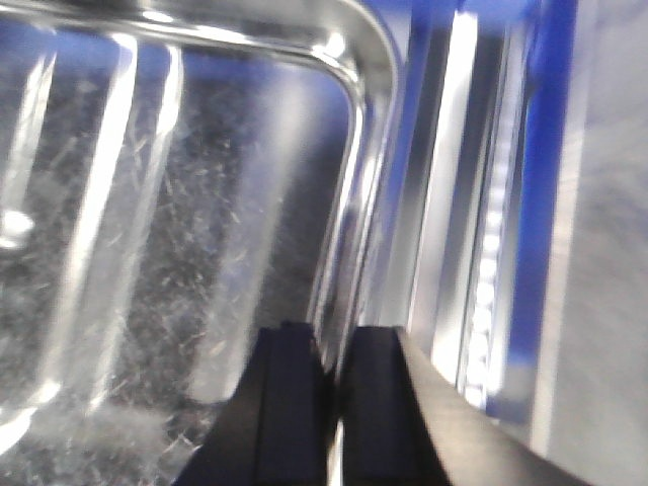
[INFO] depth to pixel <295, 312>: 200 millimetres.
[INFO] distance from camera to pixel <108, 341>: 201 millimetres.
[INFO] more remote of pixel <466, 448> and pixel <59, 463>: Pixel <59, 463>.
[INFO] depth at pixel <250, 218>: 210 millimetres.
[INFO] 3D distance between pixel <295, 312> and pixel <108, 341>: 75 millimetres.
